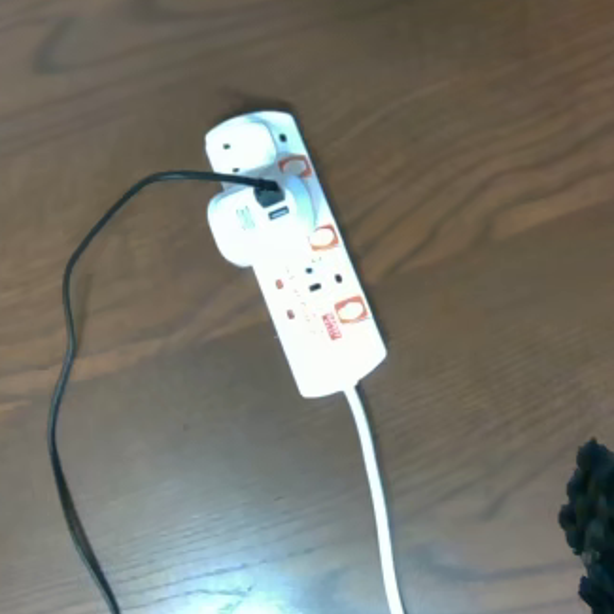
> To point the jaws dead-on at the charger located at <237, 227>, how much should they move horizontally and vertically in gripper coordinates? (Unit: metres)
left by 0.003 metres and down by 0.057 metres
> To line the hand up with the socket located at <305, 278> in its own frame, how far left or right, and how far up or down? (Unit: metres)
right by 0.044 metres and down by 0.096 metres
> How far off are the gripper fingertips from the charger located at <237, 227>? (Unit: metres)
0.319 metres
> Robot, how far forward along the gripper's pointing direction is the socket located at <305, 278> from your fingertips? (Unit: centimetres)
32.1 centimetres
